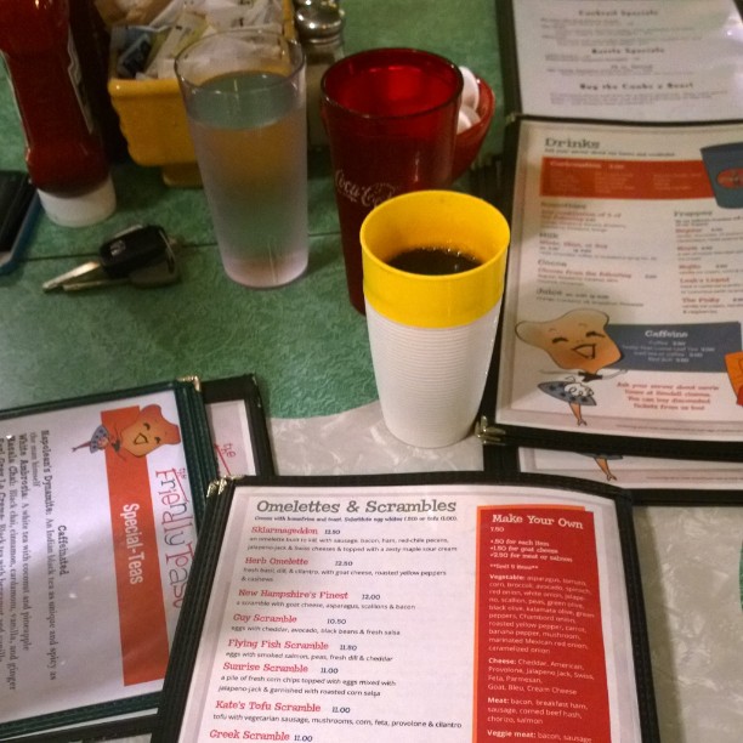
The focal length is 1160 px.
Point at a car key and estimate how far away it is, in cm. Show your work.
Location: (119, 257)
Opposite edges: (44, 289), (168, 238)
Size in the image = √((168 − 44)² + (289 − 238)²) = 134 px
Physical size ≈ 8.4 cm
Distance = focal length × physical size ÷ size in the image = 1160 × 8.4 ÷ 134 = 72.7 cm
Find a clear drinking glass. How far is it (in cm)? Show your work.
Location: (251, 148)
Opposite edges: (234, 32), (268, 284)
Size in the image = √((268 − 234)² + (284 − 32)²) = 254 px
Physical size ≈ 15.1 cm
Distance = focal length × physical size ÷ size in the image = 1160 × 15.1 ÷ 254 = 69.0 cm
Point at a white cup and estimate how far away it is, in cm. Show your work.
Location: (434, 312)
Opposite edges: (426, 446), (436, 191)
Size in the image = √((436 − 426)² + (446 − 191)²) = 255 px
Physical size ≈ 12.8 cm
Distance = focal length × physical size ÷ size in the image = 1160 × 12.8 ÷ 255 = 58.2 cm
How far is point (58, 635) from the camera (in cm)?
56.3
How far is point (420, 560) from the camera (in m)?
0.564
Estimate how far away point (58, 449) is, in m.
0.630
